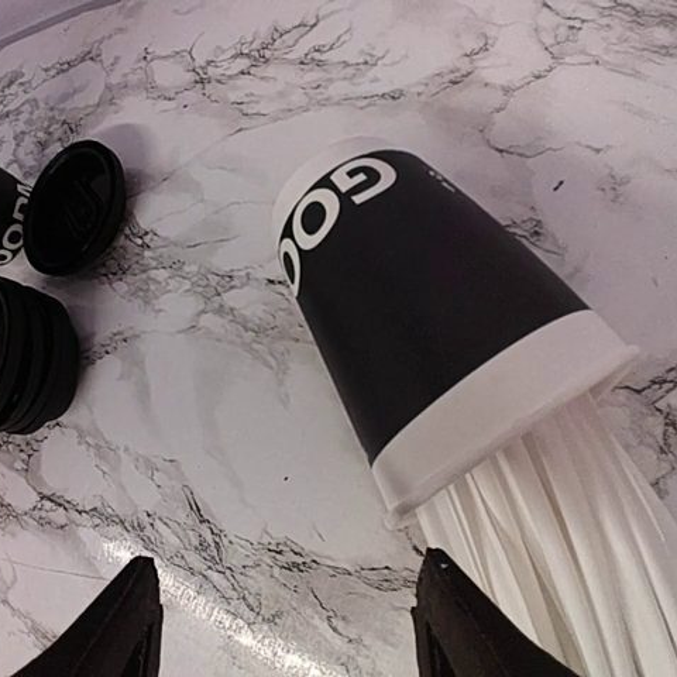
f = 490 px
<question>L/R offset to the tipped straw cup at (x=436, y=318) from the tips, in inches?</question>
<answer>Just about 1.4in right.</answer>
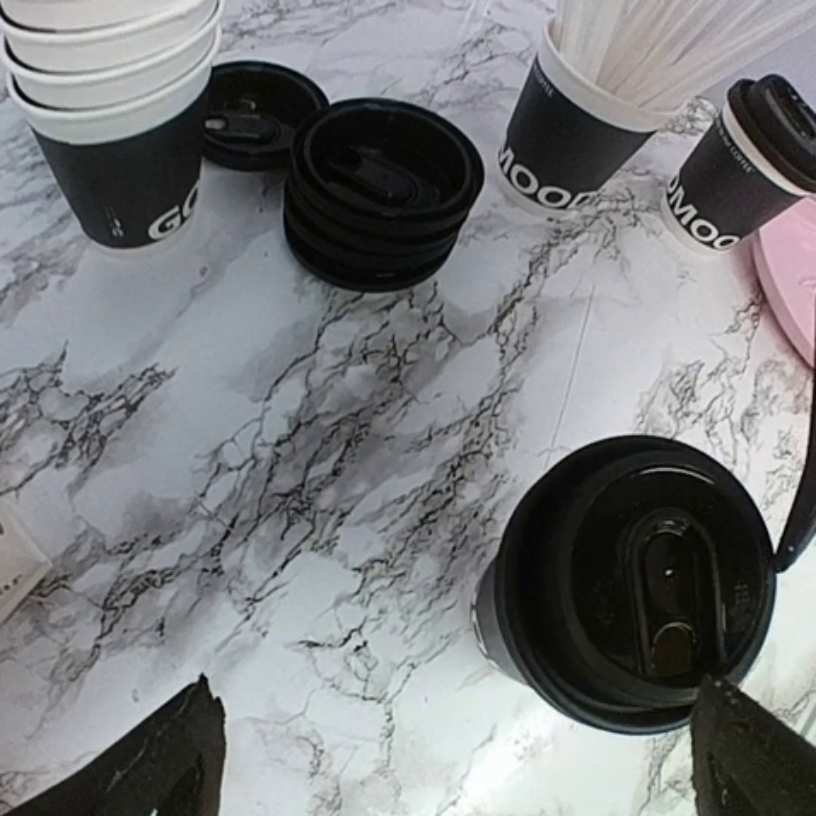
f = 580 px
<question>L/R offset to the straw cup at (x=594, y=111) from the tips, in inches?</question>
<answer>Just about 2.7in right.</answer>
